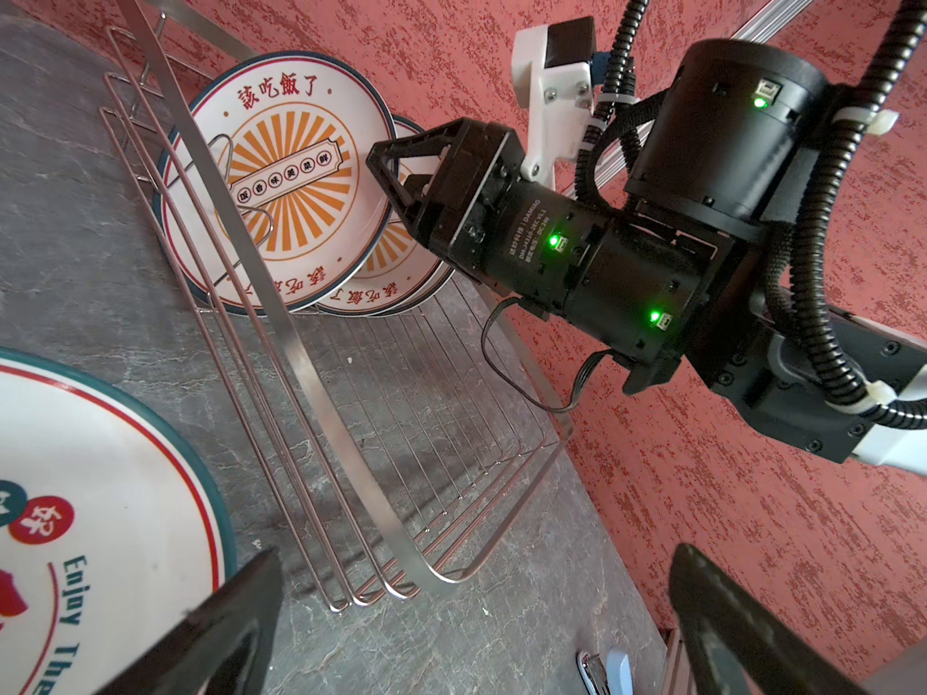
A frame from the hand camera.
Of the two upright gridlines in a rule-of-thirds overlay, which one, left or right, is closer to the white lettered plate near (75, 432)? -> left
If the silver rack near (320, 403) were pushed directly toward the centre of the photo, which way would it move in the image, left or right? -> right
